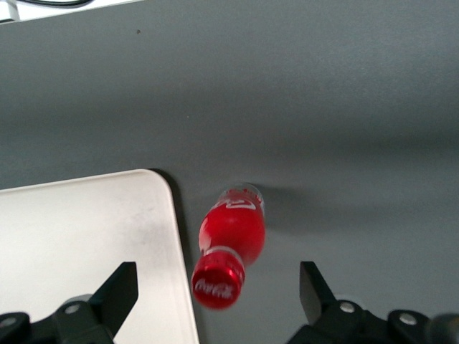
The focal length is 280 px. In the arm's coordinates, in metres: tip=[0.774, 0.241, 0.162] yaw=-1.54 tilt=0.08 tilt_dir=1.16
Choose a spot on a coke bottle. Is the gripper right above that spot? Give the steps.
Coke bottle: pixel (232, 232)
Where the gripper would land: (215, 267)
Offset right in the image ≈ 0.007 m
Offset up in the image ≈ 0.013 m
Image right, in the arm's axes = (cos(yaw), sin(yaw)) = (cos(-1.54), sin(-1.54)) = (0.031, -1.000)
Image up, in the arm's axes = (-sin(yaw), cos(yaw)) = (1.000, 0.031)
Move = offset right × image right + offset up × image up = 0.007 × (0.031, -1.000) + 0.013 × (1.000, 0.031) = (0.013, -0.007) m
New position = tip + move = (0.774, 0.241) + (0.013, -0.007) = (0.787, 0.234) m
Distance to move = √(0.013² + (-0.007)²) = 0.015 m
Lined up (within 0.02 m)? 0.015 < 0.02, so yes
